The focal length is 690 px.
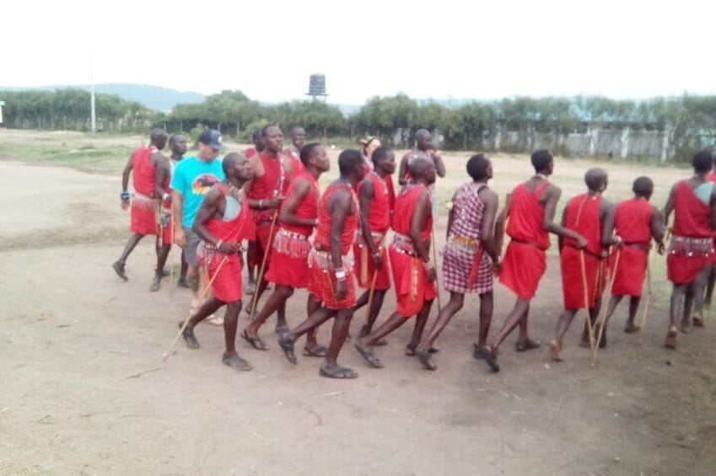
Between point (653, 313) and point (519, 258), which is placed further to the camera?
point (653, 313)

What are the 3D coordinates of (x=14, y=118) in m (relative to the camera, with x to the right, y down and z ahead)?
(-31.94, -11.14, 64.12)

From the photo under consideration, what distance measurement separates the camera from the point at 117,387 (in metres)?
5.14

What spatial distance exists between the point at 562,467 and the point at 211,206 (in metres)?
3.22

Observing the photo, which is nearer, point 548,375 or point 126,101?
point 548,375

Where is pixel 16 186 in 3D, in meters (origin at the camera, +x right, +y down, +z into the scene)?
(-8.63, -1.30, 17.41)

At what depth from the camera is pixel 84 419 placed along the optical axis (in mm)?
4523

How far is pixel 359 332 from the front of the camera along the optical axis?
6.68 m

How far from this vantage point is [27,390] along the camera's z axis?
497 cm

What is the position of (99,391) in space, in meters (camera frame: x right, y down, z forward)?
(-1.88, 1.12, 5.02)

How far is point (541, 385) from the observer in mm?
5555

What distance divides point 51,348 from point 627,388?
484 centimetres

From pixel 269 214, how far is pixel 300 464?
128 inches

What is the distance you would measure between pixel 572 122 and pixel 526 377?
33.0 m

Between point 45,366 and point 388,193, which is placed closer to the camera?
point 45,366

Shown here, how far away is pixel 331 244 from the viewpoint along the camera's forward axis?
5312 millimetres

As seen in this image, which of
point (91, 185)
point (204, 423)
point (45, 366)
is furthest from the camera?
point (91, 185)

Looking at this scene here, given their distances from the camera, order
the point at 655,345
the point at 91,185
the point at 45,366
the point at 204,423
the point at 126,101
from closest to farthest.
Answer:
the point at 204,423 < the point at 45,366 < the point at 655,345 < the point at 91,185 < the point at 126,101

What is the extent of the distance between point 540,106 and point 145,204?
32.4 meters

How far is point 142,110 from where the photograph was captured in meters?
59.3

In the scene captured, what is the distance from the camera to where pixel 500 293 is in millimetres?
8391

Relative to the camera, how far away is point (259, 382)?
539 centimetres

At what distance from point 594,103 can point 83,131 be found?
142ft
